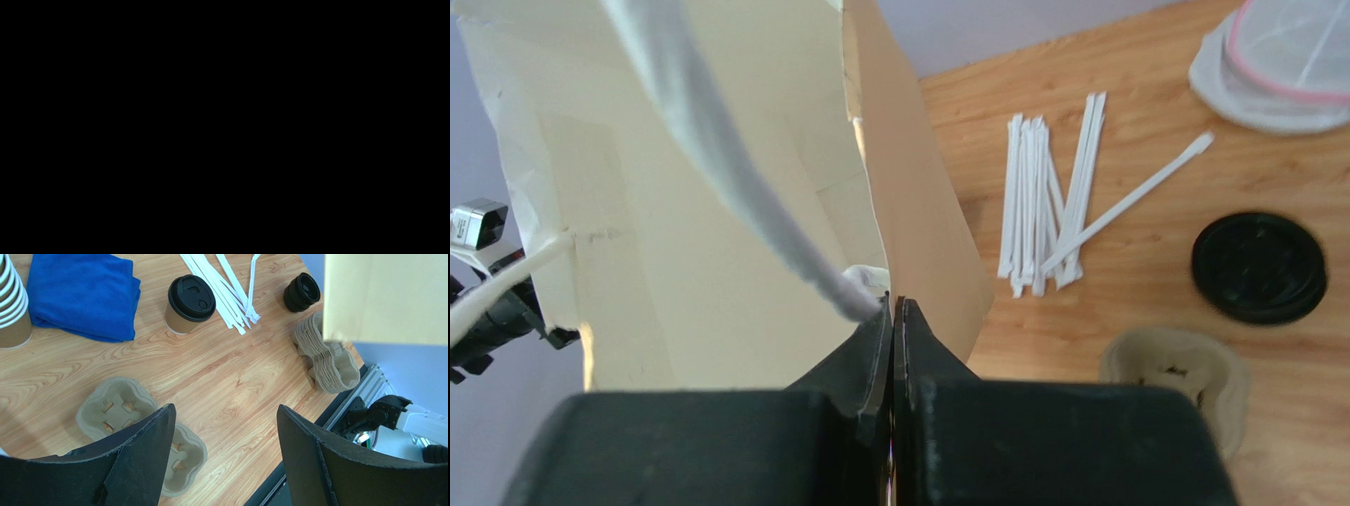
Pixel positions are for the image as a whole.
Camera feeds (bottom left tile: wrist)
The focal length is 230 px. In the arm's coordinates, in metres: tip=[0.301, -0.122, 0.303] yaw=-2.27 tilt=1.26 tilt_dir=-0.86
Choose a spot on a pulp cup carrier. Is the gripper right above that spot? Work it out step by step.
Pulp cup carrier: at (113, 406)
Where the gripper would land: (151, 443)
Error right in the picture ≈ -0.070 m
Error up in the picture ≈ 0.056 m
Picture right, in the arm's axes = (cos(yaw), sin(yaw)) = (cos(-2.27), sin(-2.27)) = (-0.644, -0.765)
Picture up, in the arm's axes = (-sin(yaw), cos(yaw)) = (0.765, -0.644)
Move = error right × picture right + error up × picture up = -0.070 × (-0.644, -0.765) + 0.056 × (0.765, -0.644) = (0.088, 0.017) m
New position = tip + move = (0.301, -0.122) + (0.088, 0.017) = (0.389, -0.105) m
Distance to move = √(0.088² + 0.017²) = 0.090 m
Lined up (within 0.02 m)? 0.090 ≥ 0.02, so no
